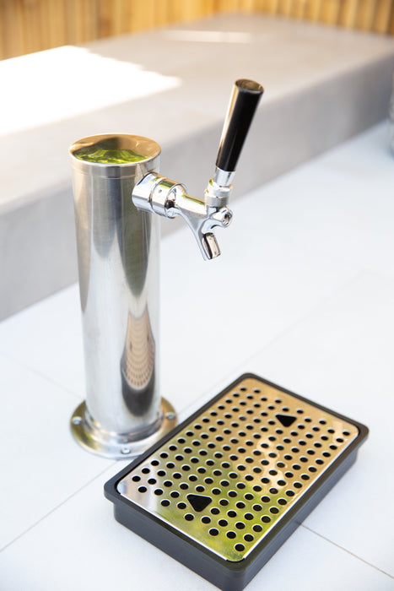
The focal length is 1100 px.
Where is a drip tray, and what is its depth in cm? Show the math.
Position in the image: (234, 478)
Endpoints: (138, 534), (343, 417)
Apparent size = sqrt((343 - 138)^2 + (534 - 417)^2) = 236 px
Actual size: about 22.1 cm
Depth = focal length * actual size / apparent size = 1100 * 22.1 / 236 = 103.0 cm
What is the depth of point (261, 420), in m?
1.108
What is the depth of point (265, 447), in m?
1.073
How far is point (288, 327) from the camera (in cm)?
134.0
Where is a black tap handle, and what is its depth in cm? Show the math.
Position in the image: (238, 122)
Endpoints: (223, 170), (250, 80)
Apparent size = sqrt((250 - 223)^2 + (170 - 80)^2) = 94 px
Actual size: about 7.3 cm
Depth = focal length * actual size / apparent size = 1100 * 7.3 / 94 = 85.4 cm
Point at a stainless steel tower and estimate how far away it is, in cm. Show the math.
Position in the image: (136, 273)
Endpoints: (98, 452), (240, 80)
Apparent size = sqrt((240 - 98)^2 + (452 - 80)^2) = 398 px
Actual size: about 36.0 cm
Depth = focal length * actual size / apparent size = 1100 * 36.0 / 398 = 99.5 cm
